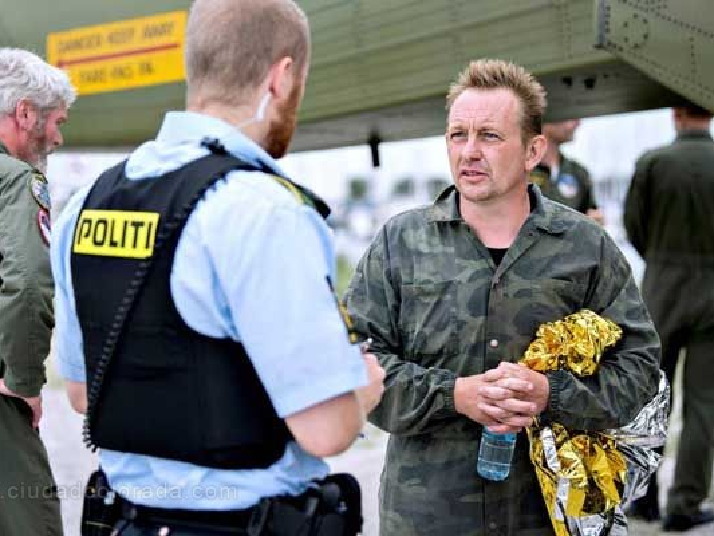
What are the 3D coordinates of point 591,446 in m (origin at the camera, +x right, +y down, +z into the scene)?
(0.61, 0.46, 2.55)

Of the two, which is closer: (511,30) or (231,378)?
(231,378)

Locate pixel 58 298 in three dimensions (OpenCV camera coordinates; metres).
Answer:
(-0.56, 0.06, 1.85)

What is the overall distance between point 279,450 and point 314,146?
13.8 feet

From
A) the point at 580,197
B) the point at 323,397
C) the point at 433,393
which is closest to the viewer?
the point at 323,397

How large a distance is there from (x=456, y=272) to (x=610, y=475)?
0.65 metres

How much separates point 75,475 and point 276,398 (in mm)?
4910

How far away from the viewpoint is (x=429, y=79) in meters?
4.43

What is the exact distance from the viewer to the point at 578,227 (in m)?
2.65

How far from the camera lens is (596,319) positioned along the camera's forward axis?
99.4 inches

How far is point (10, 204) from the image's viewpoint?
2.83m

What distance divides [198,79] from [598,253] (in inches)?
52.9

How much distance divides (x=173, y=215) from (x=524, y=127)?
53.3 inches

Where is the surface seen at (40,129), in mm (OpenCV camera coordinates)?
(-1012, -444, 3128)

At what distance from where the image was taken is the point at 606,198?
2231cm

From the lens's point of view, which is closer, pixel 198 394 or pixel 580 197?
pixel 198 394

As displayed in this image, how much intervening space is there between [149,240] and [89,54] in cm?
442

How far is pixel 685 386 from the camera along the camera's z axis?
533 cm

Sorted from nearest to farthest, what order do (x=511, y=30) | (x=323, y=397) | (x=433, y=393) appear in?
(x=323, y=397)
(x=433, y=393)
(x=511, y=30)

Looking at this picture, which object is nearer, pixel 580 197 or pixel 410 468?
pixel 410 468

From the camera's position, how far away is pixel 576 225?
8.70 ft

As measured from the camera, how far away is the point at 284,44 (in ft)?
5.39

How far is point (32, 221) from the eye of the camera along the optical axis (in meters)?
2.81
